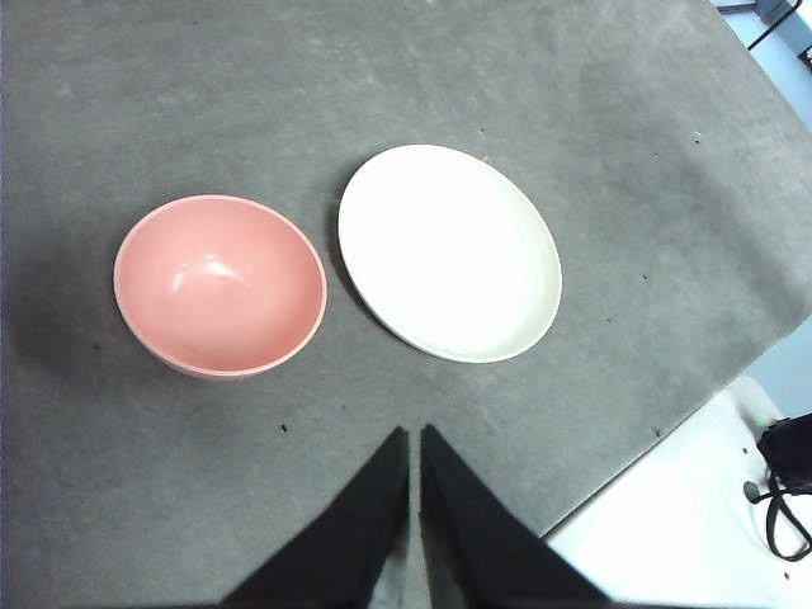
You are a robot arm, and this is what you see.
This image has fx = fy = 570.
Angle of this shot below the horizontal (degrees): 56 deg
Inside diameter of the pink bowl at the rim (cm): 11.6 cm
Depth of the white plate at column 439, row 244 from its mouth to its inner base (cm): 1.5 cm
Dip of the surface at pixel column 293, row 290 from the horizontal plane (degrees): 47 deg
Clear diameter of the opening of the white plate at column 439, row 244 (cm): 18.7 cm
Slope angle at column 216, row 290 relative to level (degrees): 16 deg
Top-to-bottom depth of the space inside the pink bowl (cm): 4.4 cm
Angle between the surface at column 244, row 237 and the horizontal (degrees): 60 deg
